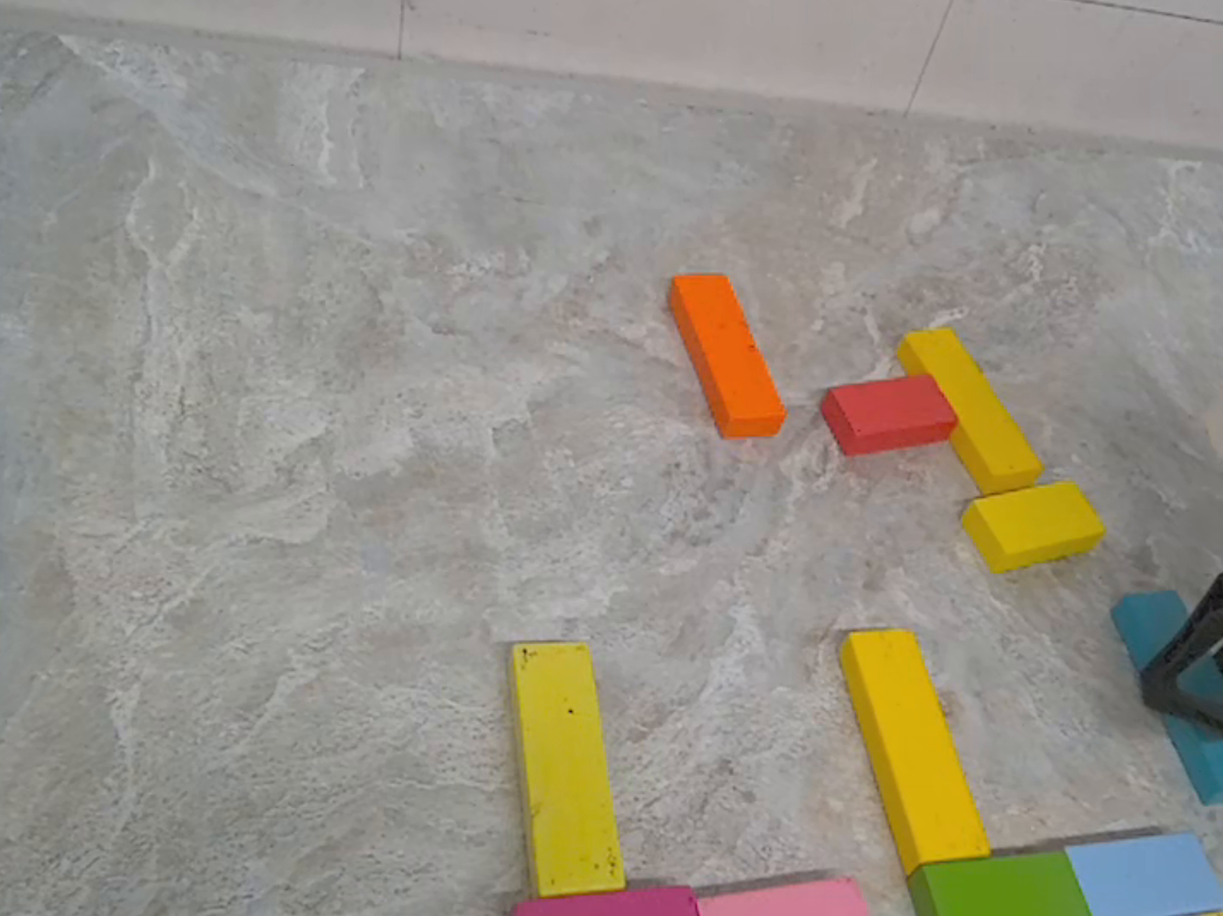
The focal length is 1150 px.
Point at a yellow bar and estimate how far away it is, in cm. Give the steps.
Location: (927, 797)
Endpoints: (875, 630), (946, 859)
Size in the image = √((946 - 875)² + (859 - 630)²) = 240 px
Actual size ≈ 8.5 cm
Distance = focal length × actual size / size in the image = 1150 × 8.5 / 240 = 40.7 cm
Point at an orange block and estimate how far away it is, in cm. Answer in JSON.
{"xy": [709, 317], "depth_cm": 53.8}
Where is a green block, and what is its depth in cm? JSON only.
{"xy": [996, 903], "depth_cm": 39.8}
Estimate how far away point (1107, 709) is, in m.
0.471
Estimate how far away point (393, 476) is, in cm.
44.7
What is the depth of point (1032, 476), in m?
0.535
